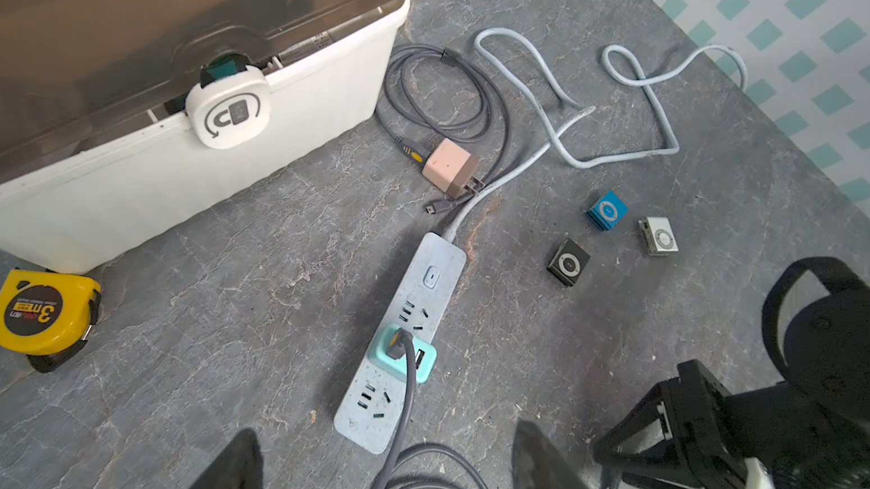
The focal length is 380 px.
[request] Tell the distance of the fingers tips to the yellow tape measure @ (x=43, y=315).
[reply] My estimate: 29.9 cm.
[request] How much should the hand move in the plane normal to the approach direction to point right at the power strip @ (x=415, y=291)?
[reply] It's 2.8 cm right and 9.6 cm down.
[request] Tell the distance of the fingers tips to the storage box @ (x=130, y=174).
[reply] My estimate: 22.8 cm.
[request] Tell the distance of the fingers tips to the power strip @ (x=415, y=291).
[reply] My estimate: 23.1 cm.
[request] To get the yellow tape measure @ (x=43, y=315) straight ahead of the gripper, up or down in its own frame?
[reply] Go down.
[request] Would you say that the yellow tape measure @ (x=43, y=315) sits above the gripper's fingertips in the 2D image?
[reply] Yes.
